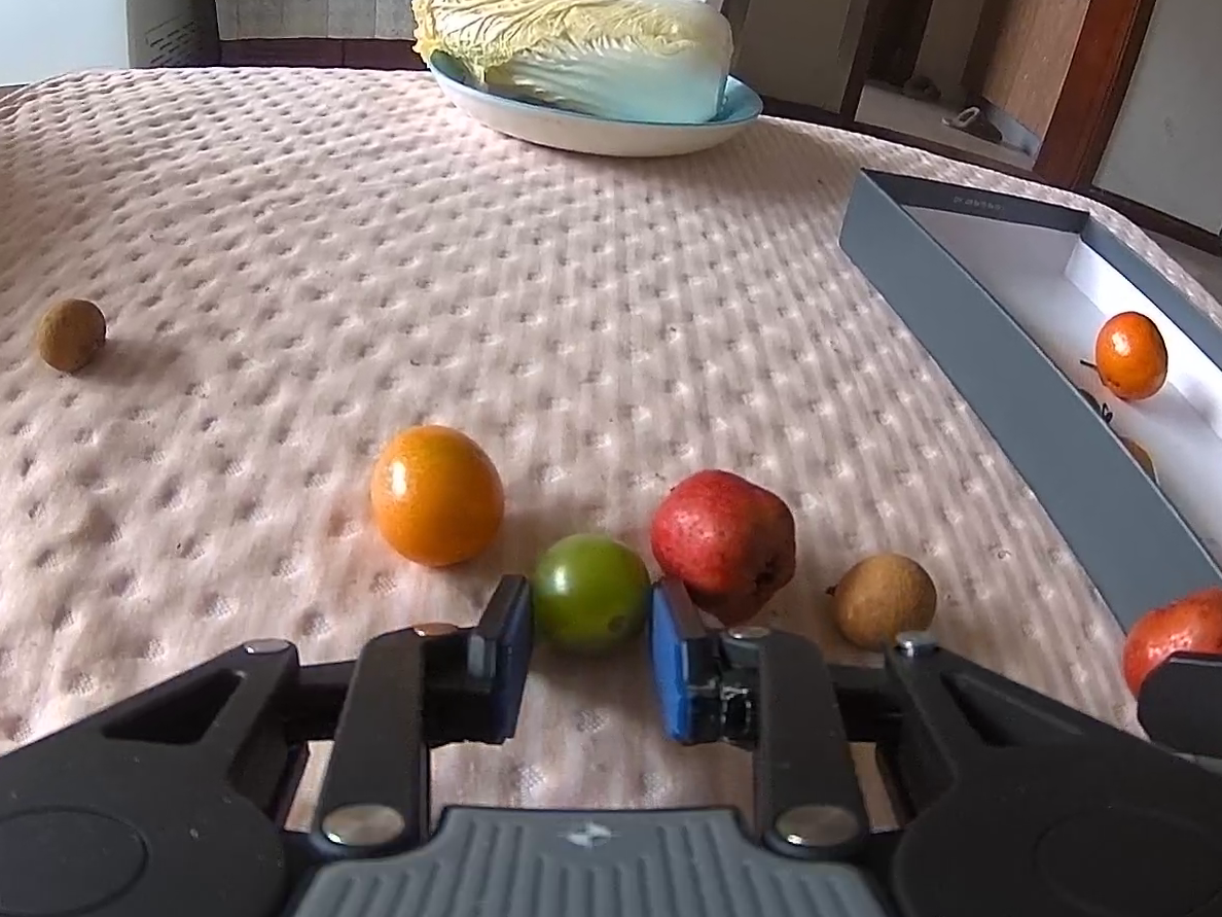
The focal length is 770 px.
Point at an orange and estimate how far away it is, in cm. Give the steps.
Position in the image: (437, 489)
Endpoints: (437, 426), (437, 566)
Size in pixels = 566 - 426 = 140 px
Real size ≈ 3.3 cm
Depth = focal length * real size / size in pixels = 770 * 3.3 / 140 = 18.1 cm
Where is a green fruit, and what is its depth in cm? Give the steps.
Position in the image: (591, 587)
Endpoints: (591, 534), (591, 653)
Size in pixels = 653 - 534 = 119 px
Real size ≈ 2.5 cm
Depth = focal length * real size / size in pixels = 770 * 2.5 / 119 = 16.2 cm
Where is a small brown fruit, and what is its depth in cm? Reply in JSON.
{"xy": [71, 330], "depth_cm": 20.5}
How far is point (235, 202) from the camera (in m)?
0.316
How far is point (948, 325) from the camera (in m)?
0.280
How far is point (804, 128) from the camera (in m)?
0.529
